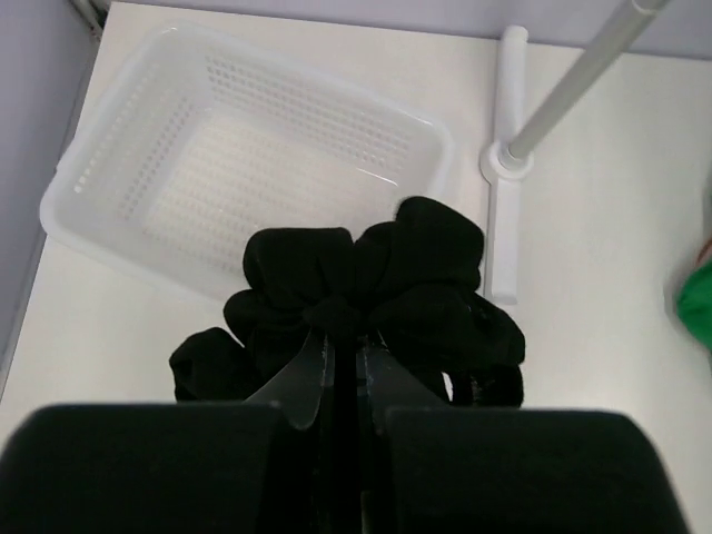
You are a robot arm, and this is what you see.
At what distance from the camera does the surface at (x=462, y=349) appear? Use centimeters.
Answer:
Around 15.8 cm.
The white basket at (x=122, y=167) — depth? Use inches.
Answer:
The white basket at (x=122, y=167) sits about 18.3 in away.
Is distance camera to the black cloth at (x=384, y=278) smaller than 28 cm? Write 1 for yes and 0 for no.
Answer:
1
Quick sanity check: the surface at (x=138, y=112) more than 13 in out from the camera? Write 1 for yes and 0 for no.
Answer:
1
